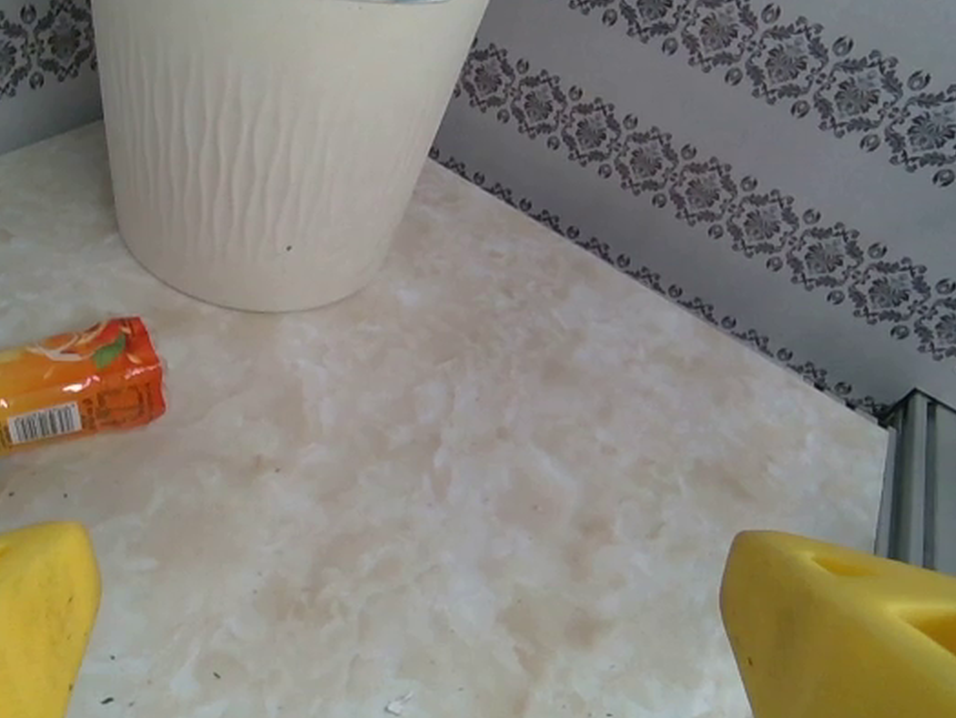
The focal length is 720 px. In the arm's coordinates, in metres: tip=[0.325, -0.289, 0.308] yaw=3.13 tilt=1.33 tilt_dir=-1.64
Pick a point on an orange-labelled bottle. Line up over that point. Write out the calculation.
Orange-labelled bottle: at (26, 400)
Where the gripper would land: below the picture
Error right in the picture ≈ -0.142 m
Error up in the picture ≈ 0.191 m
Picture right, in the arm's axes = (cos(yaw), sin(yaw)) = (cos(3.13), sin(3.13)) = (-1.000, 0.012)
Picture up, in the arm's axes = (-sin(yaw), cos(yaw)) = (-0.012, -1.000)
Move = error right × picture right + error up × picture up = -0.142 × (-1.000, 0.012) + 0.191 × (-0.012, -1.000) = (0.140, -0.193) m
New position = tip + move = (0.325, -0.289) + (0.140, -0.193) = (0.465, -0.482) m
Distance to move = √(0.140² + (-0.193)²) = 0.238 m
Already lined up (within 0.02 m)? 0.238 ≥ 0.02, so no
